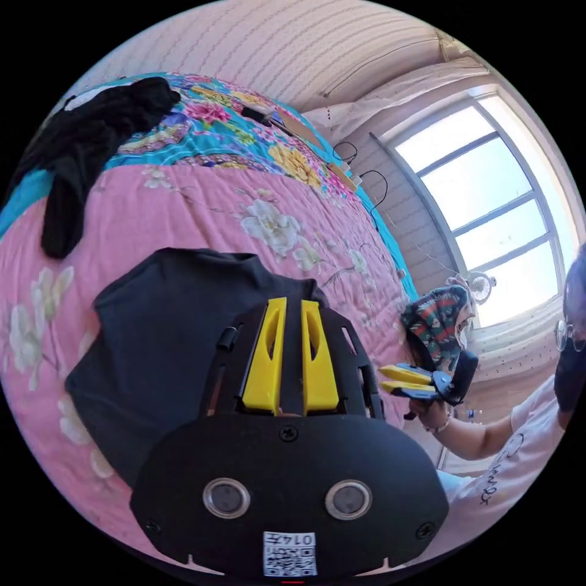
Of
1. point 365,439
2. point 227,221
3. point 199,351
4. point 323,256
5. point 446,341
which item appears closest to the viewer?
point 365,439

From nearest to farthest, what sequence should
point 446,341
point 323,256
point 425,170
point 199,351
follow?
point 199,351
point 323,256
point 446,341
point 425,170

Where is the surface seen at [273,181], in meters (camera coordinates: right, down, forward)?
(-0.057, -0.305, 0.384)

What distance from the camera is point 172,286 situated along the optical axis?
0.586 feet

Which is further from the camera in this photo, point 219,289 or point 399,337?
point 399,337

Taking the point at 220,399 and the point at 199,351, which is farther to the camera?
the point at 199,351

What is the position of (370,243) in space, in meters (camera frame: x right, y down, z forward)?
(0.318, -0.235, 0.665)

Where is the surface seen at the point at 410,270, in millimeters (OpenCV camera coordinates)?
(1110, -277, 1430)

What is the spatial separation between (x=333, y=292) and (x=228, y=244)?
9.60 inches

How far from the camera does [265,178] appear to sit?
368 millimetres

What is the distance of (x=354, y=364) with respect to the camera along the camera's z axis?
0.248 ft

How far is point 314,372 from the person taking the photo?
0.237 ft

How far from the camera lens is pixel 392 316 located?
57.8 centimetres

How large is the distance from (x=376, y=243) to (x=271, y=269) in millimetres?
629

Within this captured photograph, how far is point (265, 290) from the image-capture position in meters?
0.264

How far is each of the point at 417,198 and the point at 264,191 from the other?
1.632 metres

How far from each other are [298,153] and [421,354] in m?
0.978

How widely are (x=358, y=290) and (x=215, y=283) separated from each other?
37.5 cm

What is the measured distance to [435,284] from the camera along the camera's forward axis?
130.8cm

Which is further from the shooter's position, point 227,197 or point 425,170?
point 425,170

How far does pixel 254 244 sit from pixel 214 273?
0.320ft

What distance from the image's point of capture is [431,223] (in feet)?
3.892

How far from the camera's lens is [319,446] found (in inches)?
1.64
